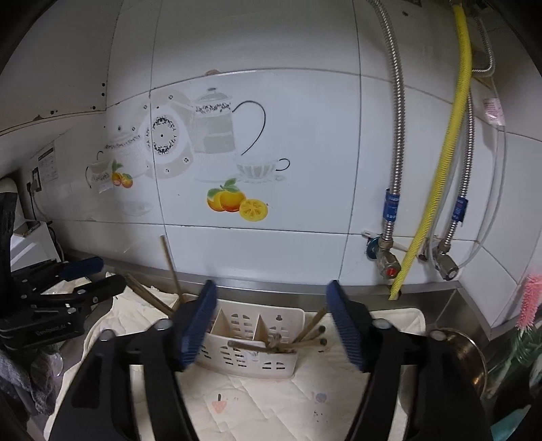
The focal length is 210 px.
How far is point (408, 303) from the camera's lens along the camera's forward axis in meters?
0.346

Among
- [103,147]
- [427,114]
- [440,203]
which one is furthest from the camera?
[103,147]

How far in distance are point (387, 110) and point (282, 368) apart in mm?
425

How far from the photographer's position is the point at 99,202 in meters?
0.359

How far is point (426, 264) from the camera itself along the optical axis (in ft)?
1.090

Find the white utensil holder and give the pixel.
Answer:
(252, 340)

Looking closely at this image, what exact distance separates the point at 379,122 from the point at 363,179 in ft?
0.299

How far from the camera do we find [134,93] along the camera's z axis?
0.820 feet

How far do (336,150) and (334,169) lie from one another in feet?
0.094

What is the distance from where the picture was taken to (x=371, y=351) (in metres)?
0.071

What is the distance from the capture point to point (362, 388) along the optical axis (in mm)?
267

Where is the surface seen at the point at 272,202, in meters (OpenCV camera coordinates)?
(0.004, -0.043, 0.319)

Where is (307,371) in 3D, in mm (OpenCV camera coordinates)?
(69, 259, 316)

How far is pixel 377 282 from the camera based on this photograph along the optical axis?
0.363m

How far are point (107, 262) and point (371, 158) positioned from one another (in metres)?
0.621

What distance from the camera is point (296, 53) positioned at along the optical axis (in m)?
0.212

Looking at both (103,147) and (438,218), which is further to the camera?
(103,147)

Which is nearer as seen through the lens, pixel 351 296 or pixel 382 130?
pixel 382 130
